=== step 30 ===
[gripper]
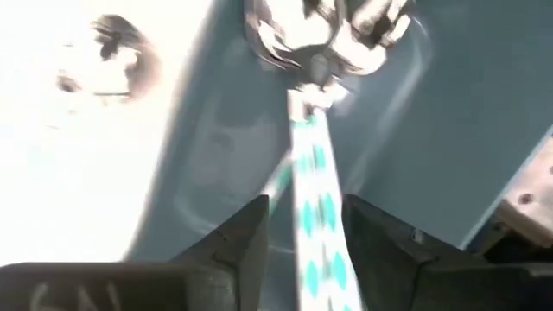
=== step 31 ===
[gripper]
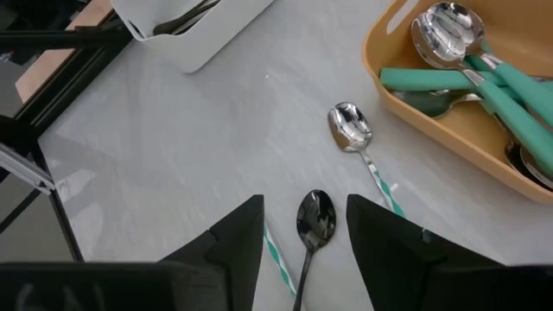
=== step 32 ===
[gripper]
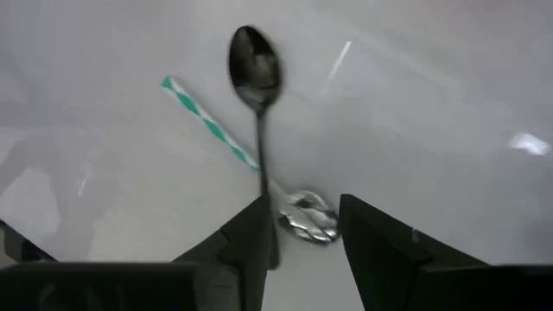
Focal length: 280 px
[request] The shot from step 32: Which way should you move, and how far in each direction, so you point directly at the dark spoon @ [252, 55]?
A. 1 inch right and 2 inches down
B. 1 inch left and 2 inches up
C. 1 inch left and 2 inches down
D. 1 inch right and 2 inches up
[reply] B.
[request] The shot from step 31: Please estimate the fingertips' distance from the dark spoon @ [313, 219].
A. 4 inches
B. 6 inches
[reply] B.
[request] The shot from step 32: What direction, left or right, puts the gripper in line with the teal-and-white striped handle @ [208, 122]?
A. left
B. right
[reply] A.
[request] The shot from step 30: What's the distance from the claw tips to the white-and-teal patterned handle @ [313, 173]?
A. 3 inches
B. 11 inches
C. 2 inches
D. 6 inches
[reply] C.
